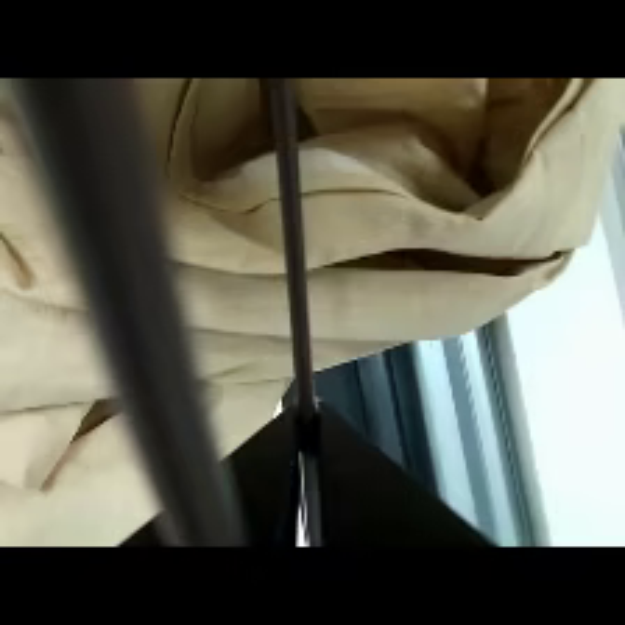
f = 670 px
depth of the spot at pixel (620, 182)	308 mm
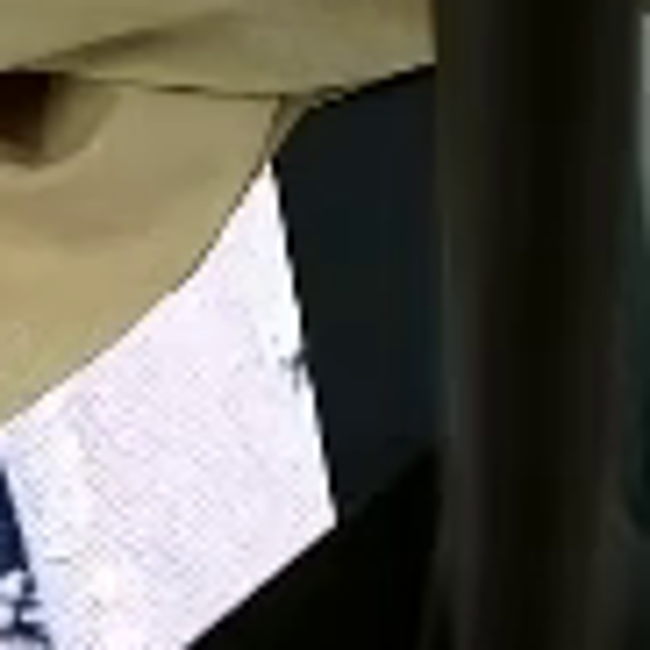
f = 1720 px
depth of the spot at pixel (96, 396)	245 mm
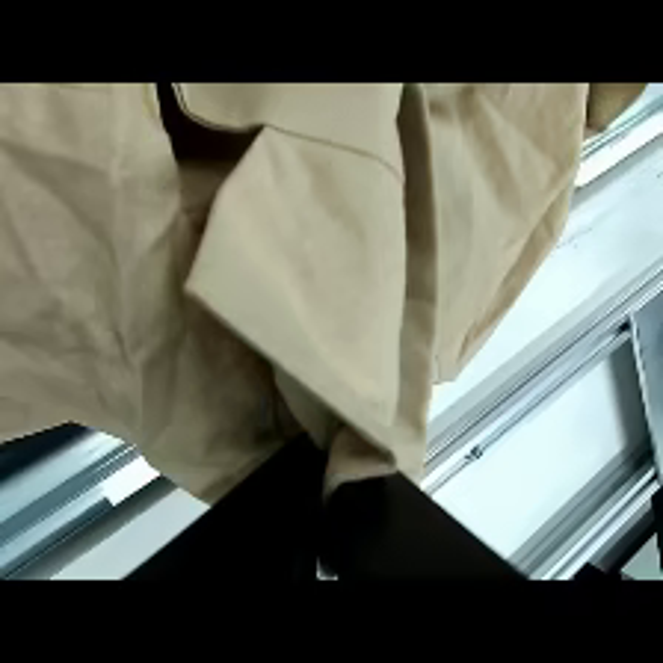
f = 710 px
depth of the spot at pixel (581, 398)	453 mm
